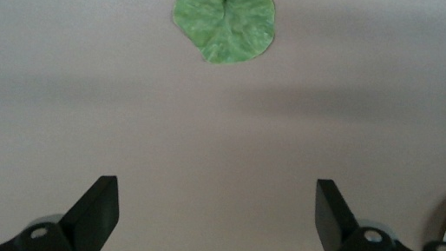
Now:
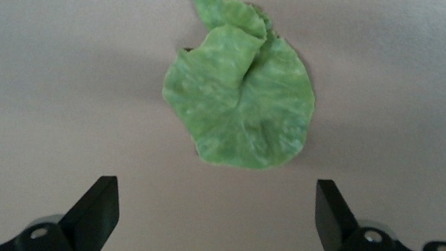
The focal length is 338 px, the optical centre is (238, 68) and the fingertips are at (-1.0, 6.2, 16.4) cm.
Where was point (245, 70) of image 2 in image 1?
out of view
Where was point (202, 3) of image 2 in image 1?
out of view
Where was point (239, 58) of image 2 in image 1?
out of view
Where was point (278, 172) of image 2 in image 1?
[260, 60]
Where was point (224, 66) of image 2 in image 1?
out of view
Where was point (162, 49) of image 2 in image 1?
out of view
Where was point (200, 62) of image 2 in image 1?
out of view
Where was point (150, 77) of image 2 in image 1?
[163, 13]
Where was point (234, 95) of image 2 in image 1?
[221, 9]
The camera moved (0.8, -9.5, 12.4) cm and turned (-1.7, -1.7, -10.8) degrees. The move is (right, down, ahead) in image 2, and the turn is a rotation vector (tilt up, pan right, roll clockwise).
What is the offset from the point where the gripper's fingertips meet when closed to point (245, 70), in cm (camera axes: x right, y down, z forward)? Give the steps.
Same point in image 1: out of view, so can't triangulate
Depth by eye ≈ 23.5 cm
Right of the camera = (x - centre x) × depth / focal length = (245 - 238) × 23.5 / 338 = 0.5 cm
Down from the camera = (y - centre y) × depth / focal length = (70 - 68) × 23.5 / 338 = 0.1 cm
From the fingertips = (right, down, depth) - fingertips = (0.5, 0.1, 23.5) - (-1.0, 6.2, 16.4) = (1.5, -6.1, 7.1) cm
Would the fingertips close on that exact spot? no
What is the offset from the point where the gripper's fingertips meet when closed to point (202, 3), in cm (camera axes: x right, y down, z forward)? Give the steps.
Same point in image 1: out of view, so can't triangulate
Depth by eye ≈ 23.1 cm
Right of the camera = (x - centre x) × depth / focal length = (202 - 238) × 23.1 / 338 = -2.5 cm
Down from the camera = (y - centre y) × depth / focal length = (3 - 68) × 23.1 / 338 = -4.4 cm
From the fingertips = (right, down, depth) - fingertips = (-2.5, -4.4, 23.1) - (-1.0, 6.2, 16.4) = (-1.5, -10.6, 6.7) cm
Would the fingertips close on that exact spot? no
